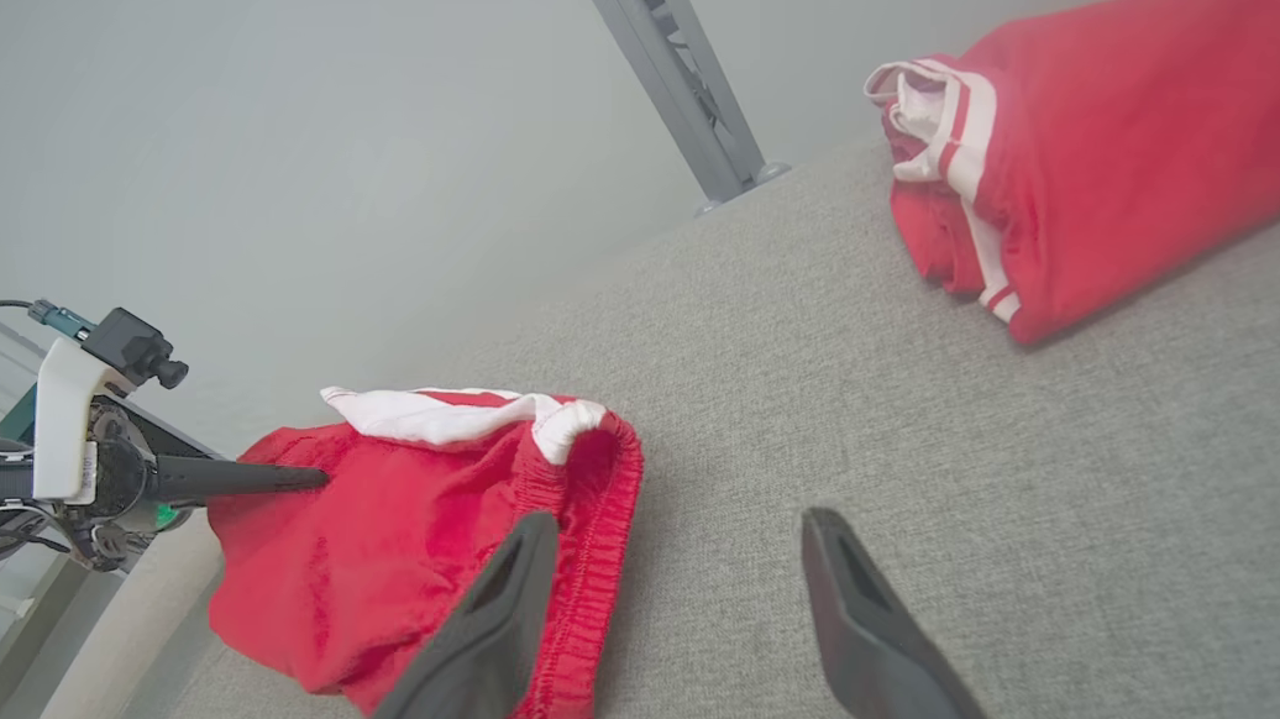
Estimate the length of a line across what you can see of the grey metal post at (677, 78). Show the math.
True size ≈ 6.9 cm
Opposite edges: (647, 96), (717, 56)
Size in the image = sqrt((717 - 647)^2 + (96 - 56)^2) = 81 px
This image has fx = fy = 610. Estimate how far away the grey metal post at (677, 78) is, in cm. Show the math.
Distance from the camera = focal length * true size / size in the image = 610 * 6.9 / 81 = 52.0 cm
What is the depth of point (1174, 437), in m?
0.14
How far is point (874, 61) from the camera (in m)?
0.52
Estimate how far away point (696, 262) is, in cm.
30.9
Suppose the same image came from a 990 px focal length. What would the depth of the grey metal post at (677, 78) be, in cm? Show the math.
Distance from the camera = focal length * true size / size in the image = 990 * 6.9 / 81 = 84.3 cm
